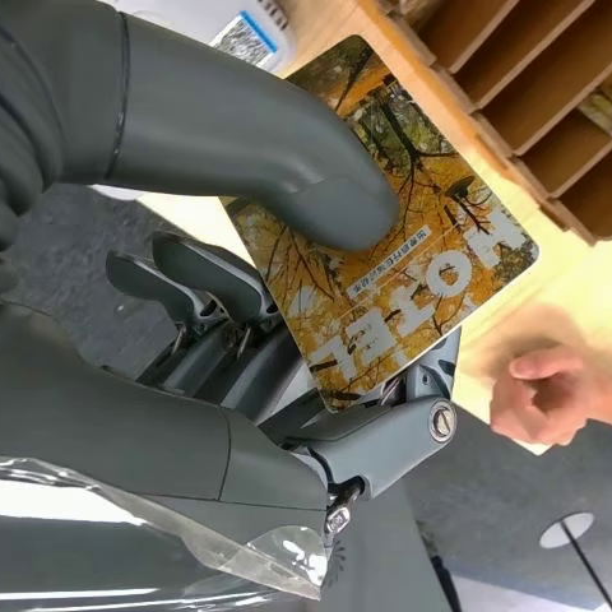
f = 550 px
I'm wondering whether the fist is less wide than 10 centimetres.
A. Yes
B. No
A
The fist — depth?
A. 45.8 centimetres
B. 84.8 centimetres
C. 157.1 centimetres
A
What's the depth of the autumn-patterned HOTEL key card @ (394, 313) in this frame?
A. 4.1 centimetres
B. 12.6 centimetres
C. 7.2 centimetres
B
